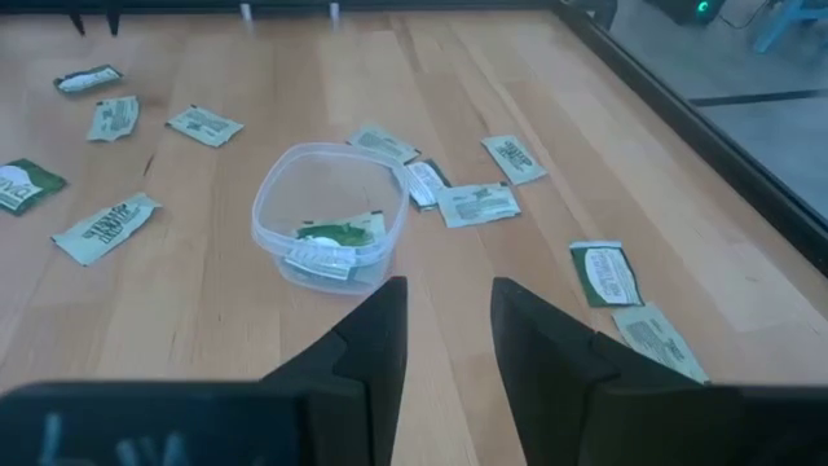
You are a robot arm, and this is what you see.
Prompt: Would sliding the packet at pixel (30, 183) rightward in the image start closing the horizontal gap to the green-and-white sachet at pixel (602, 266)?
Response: Yes.

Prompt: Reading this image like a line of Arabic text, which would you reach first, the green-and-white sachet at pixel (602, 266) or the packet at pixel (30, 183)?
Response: The green-and-white sachet.

